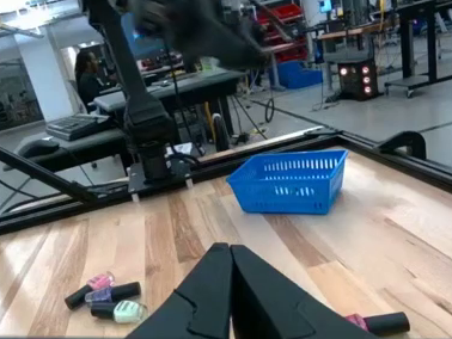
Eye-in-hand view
How far are the gripper fingertips from the bottle at (127, 312)?
A. 63.4 centimetres
B. 31.9 centimetres
C. 16.0 centimetres
B
fingertips to the black cap at (103, 309), full move in tool frame pls
A. right: 10.8 centimetres, then down: 20.6 centimetres, then forward: 24.6 centimetres
B. right: 10.8 centimetres, then up: 20.6 centimetres, then forward: 24.6 centimetres
C. left: 10.8 centimetres, then down: 20.6 centimetres, then forward: 24.6 centimetres
D. left: 10.8 centimetres, then up: 20.6 centimetres, then forward: 24.6 centimetres
C
How distant is the blue basket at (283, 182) from the gripper fingertips?
A. 22.6 centimetres
B. 42.6 centimetres
B
